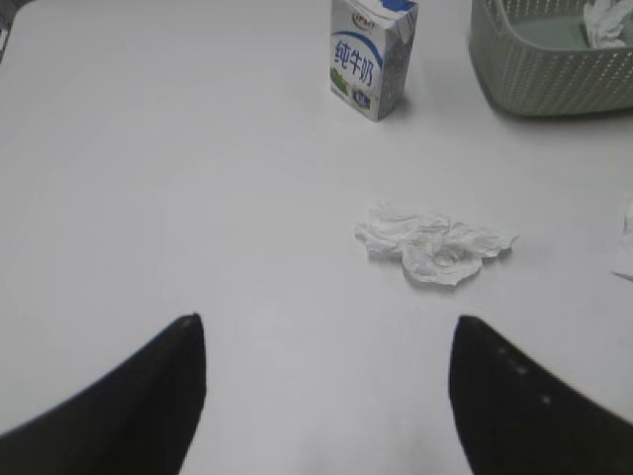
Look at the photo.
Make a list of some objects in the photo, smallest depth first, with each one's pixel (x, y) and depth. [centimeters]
- crumpled white tissue: [432, 247], 37.6 cm
- green plastic basket: [532, 57], 38.1 cm
- milk carton: [372, 41], 39.8 cm
- crumpled white tissue: [603, 20], 47.9 cm

